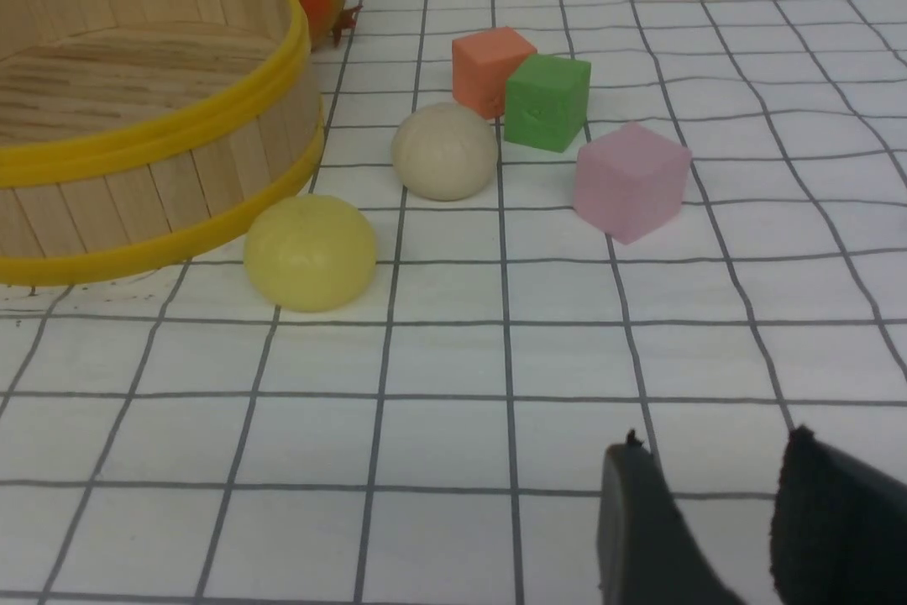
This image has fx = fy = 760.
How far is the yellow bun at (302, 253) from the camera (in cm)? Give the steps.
Real size ≈ 5.6 cm
Opposite edges: (243, 253), (377, 253)
Size in the image = 377 − 243 = 134 px
Distance = focal length × real size ÷ size in the image = 760 × 5.6 ÷ 134 = 31.8 cm
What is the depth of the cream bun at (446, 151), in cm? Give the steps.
Real size ≈ 5.1 cm
Opposite edges: (391, 151), (497, 151)
Size in the image = 497 − 391 = 106 px
Distance = focal length × real size ÷ size in the image = 760 × 5.1 ÷ 106 = 36.6 cm
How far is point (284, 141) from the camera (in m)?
0.36
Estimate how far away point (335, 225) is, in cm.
31.3
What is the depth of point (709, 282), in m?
0.32
